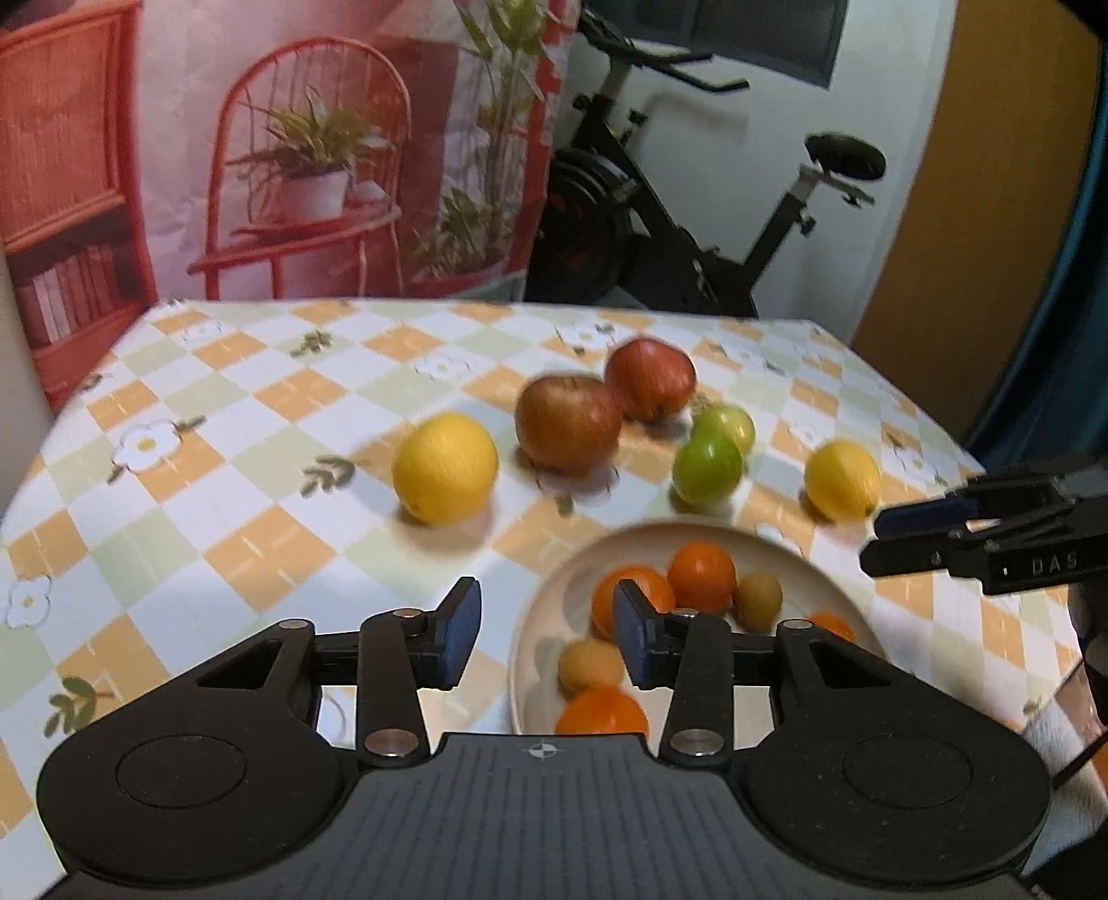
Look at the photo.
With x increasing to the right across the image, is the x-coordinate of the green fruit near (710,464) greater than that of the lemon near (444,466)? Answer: yes
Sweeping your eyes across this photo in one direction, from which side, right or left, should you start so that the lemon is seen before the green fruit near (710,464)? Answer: left
